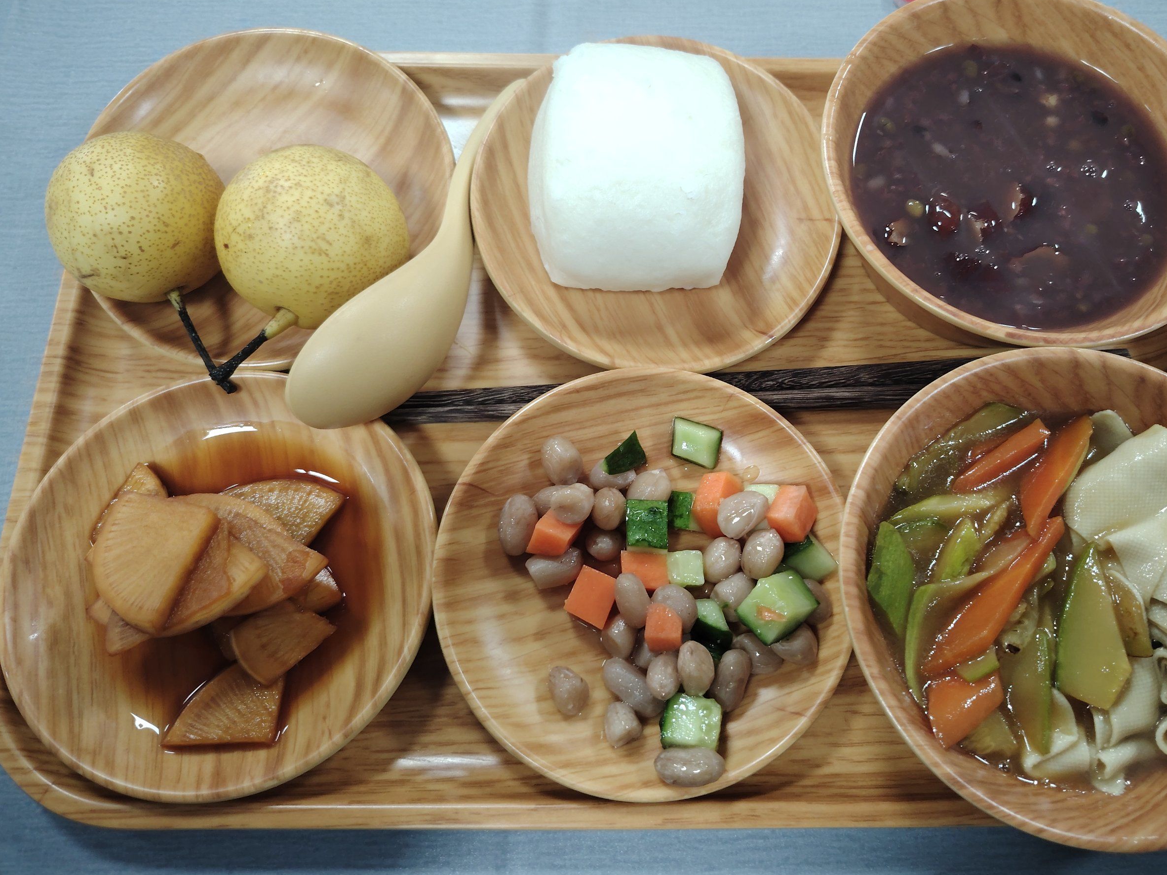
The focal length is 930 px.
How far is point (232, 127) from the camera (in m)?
0.312
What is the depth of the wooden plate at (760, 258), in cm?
33.2
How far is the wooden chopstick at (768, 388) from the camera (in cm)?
32.3
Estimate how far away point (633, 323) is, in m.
0.319
